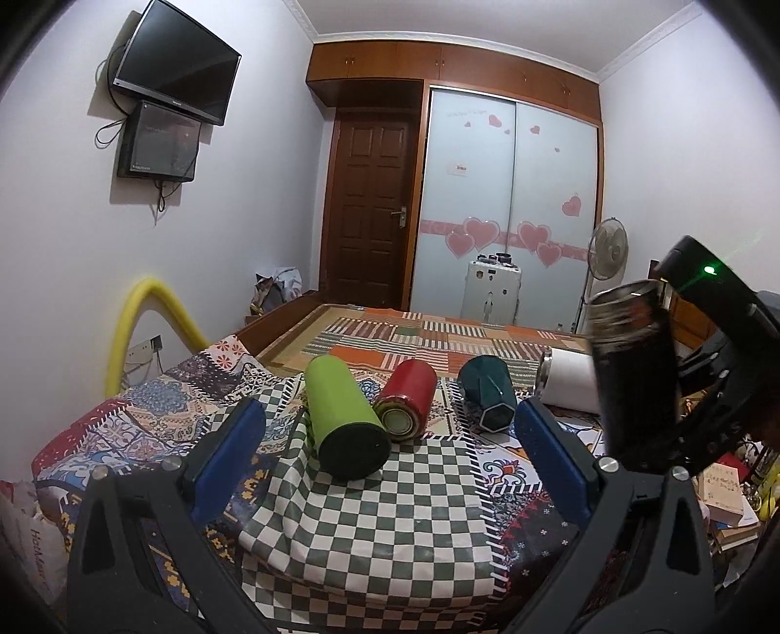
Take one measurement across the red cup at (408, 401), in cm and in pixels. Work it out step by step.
Actual size ≈ 5.9 cm
Opposite edges: (378, 394), (431, 407)
Size in pixels = √((431 - 378)² + (407 - 394)²) = 55 px
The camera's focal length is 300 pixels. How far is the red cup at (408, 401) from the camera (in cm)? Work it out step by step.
Distance = focal length · actual size / size in pixels = 300 · 5.9 / 55 = 32.2 cm
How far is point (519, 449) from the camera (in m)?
0.293
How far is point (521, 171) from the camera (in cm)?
196.7
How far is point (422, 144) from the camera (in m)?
2.001
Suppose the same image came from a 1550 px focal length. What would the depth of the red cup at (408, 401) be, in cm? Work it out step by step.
Distance = focal length · actual size / size in pixels = 1550 · 5.9 / 55 = 166.3 cm
